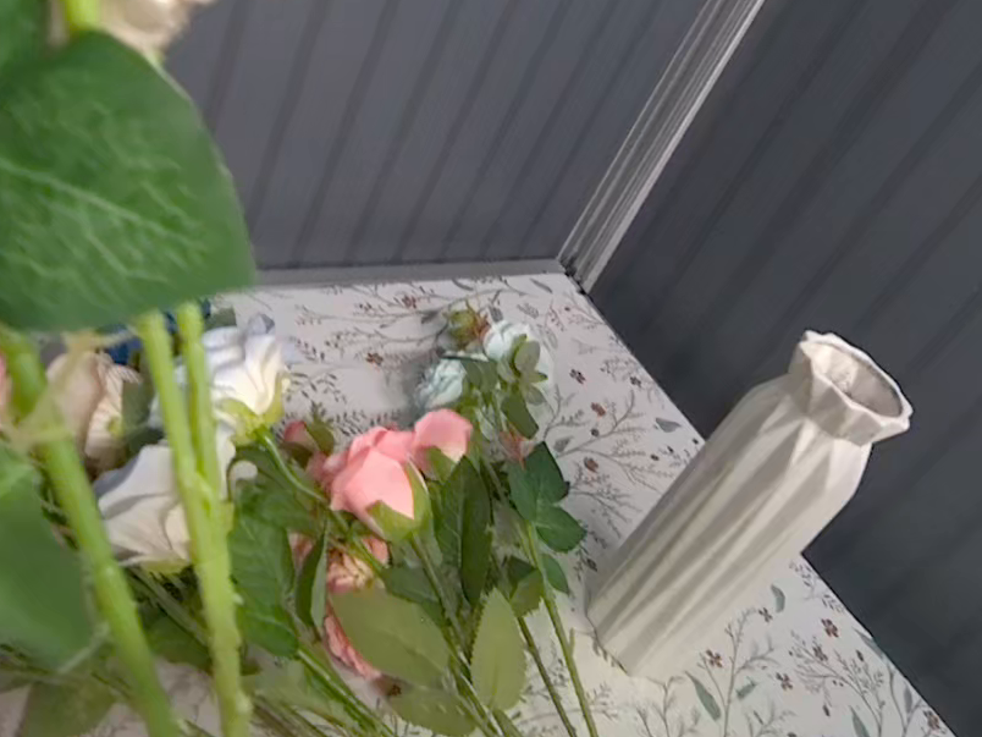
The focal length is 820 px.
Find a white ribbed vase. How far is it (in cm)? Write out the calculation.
Pixel: (748, 505)
Edges: (608, 653), (875, 363)
Span in pixels = √((875 − 608)² + (653 − 363)²) = 394 px
Physical span ≈ 24.6 cm
Distance = focal length × physical span / span in pixels = 820 × 24.6 / 394 = 51.2 cm
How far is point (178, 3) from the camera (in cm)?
9.6
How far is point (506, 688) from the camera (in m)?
0.433
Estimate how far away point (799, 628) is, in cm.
66.9
